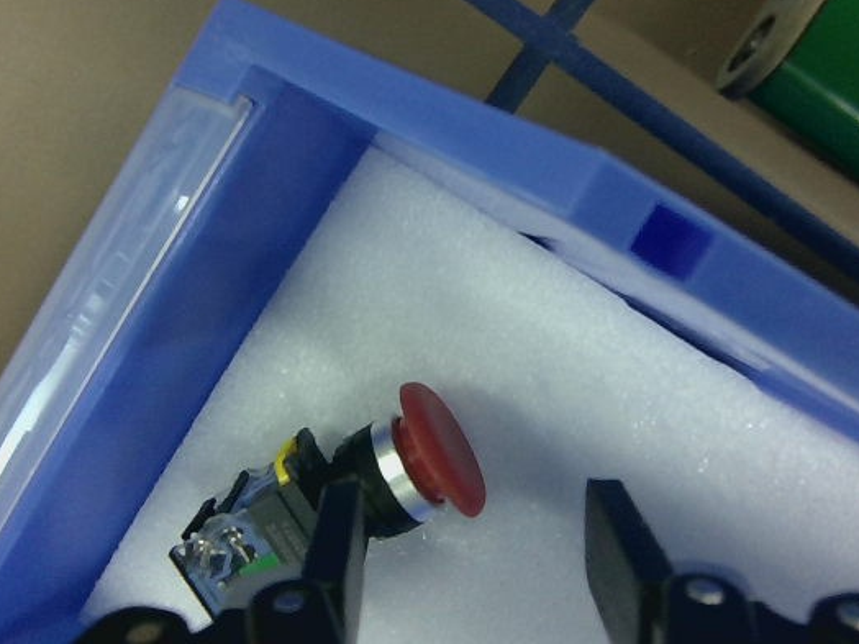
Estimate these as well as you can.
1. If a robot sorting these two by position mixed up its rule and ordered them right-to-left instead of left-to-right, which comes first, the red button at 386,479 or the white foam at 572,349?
the white foam
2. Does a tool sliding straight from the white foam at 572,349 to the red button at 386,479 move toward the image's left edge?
yes
